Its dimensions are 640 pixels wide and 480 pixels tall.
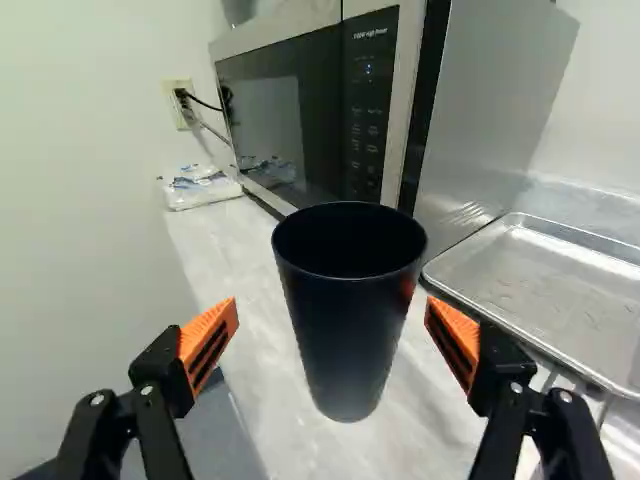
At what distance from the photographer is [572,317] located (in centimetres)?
27.9

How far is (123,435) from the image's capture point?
105 mm

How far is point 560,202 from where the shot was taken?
0.43 metres

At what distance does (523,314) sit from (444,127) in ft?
0.78

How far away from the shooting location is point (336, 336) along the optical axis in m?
0.13

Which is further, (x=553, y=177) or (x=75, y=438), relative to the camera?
(x=553, y=177)

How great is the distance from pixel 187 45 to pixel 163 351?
0.73 meters

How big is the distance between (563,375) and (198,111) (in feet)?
2.68

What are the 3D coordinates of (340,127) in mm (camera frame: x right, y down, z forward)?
(12, -133, 256)

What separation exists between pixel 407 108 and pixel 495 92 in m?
0.14

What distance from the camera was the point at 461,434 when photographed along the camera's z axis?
7.57 inches

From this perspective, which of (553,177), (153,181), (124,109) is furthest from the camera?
(153,181)

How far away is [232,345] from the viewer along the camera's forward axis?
10.70 inches

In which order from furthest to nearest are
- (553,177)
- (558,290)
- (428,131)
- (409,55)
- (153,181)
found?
(153,181)
(553,177)
(558,290)
(428,131)
(409,55)

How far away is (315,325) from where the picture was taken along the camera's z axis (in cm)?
13.0

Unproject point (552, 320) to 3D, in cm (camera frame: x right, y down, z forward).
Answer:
(26.3, 8.2, 27.7)

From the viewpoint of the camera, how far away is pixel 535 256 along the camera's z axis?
1.275ft

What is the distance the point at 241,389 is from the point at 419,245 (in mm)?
218

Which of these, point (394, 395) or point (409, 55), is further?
point (394, 395)

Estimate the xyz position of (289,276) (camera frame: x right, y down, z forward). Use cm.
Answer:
(-2.0, 1.3, 11.7)

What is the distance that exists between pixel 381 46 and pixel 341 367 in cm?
24.1

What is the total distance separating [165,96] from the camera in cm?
56.2

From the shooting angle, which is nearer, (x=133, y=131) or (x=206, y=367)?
(x=206, y=367)
